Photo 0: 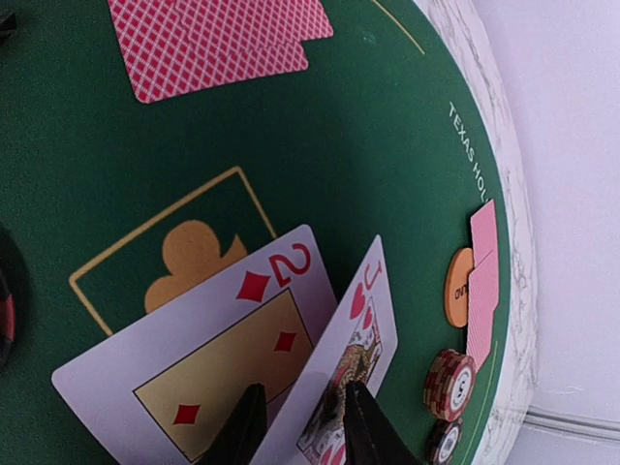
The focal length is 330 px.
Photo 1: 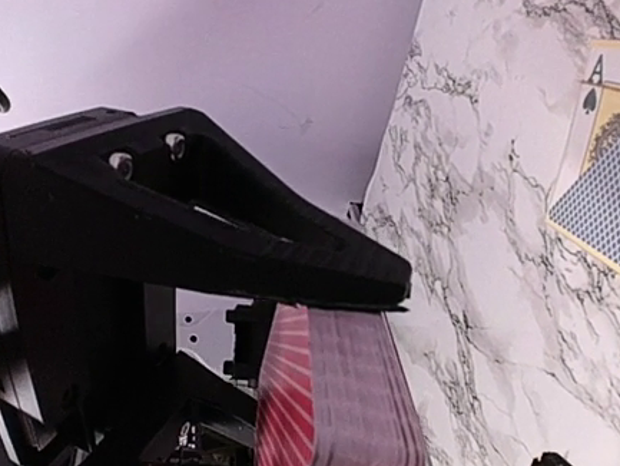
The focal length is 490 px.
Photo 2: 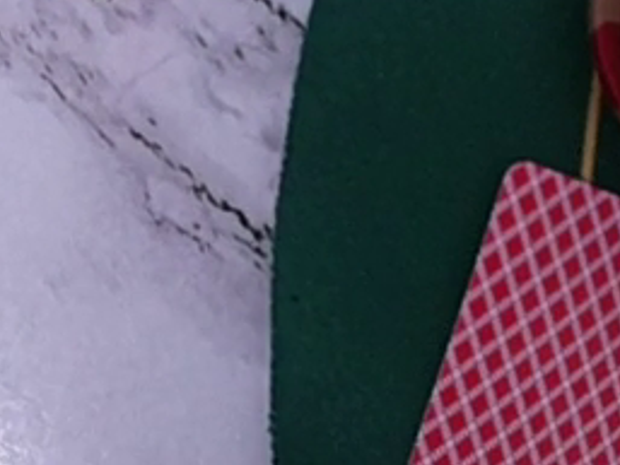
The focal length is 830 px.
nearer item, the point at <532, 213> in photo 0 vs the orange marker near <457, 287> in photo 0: The orange marker near <457, 287> in photo 0.
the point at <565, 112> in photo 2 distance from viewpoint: 0.101 m.
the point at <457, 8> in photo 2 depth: 0.101 m.
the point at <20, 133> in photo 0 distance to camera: 0.055 m.
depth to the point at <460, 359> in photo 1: 0.318 m.
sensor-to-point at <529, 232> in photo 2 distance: 0.099 m.
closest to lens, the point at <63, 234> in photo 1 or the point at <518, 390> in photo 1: The point at <63, 234> in photo 1.
